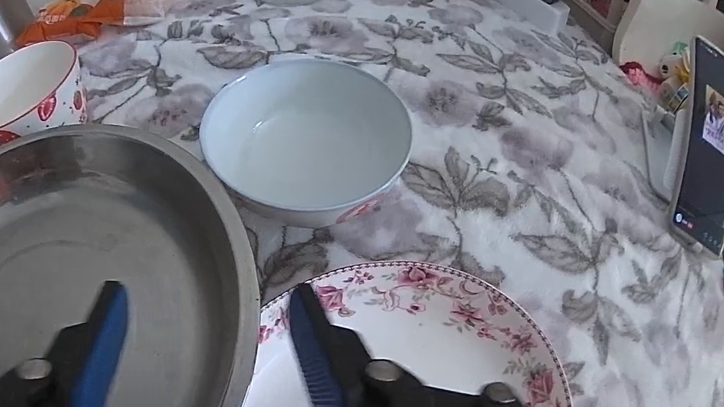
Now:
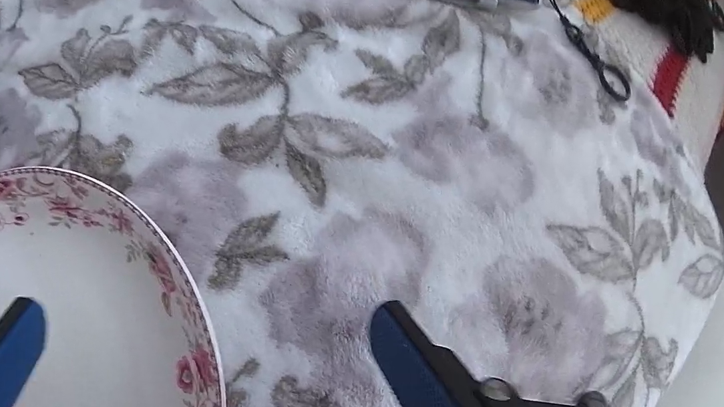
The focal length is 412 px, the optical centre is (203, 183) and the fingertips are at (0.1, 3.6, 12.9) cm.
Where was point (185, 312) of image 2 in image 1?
out of view
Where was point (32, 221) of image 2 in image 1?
[426, 314]
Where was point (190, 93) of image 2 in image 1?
[543, 252]
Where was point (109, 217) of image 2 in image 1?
[508, 336]
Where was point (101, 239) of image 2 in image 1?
[486, 349]
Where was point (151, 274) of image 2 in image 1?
[523, 387]
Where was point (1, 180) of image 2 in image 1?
[426, 271]
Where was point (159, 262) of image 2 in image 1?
[540, 380]
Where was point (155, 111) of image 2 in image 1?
[521, 256]
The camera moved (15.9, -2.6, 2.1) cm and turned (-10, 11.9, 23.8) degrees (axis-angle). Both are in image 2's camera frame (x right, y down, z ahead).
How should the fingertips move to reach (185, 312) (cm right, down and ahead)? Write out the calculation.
Match in image 1: out of view, so can't triangulate
Depth ≈ 13.4 cm
Right of the camera ≈ -0.6 cm
Down from the camera ≈ 4.4 cm
From the fingertips = (right, down, depth) − fingertips = (-0.6, 4.4, 13.4) − (0.1, 3.6, 12.9) = (-0.7, 0.8, 0.5) cm
Between the fingers? yes
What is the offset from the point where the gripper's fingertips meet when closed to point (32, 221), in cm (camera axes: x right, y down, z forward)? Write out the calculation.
Match in image 1: (426, 314)
Lens distortion: too large to triangulate
Depth ≈ 17.6 cm
Right of the camera ≈ -7.8 cm
Down from the camera ≈ 1.7 cm
From the fingertips = (right, down, depth) − fingertips = (-7.8, 1.7, 17.6) − (0.1, 3.6, 12.9) = (-7.9, -1.9, 4.7) cm
Between the fingers? no
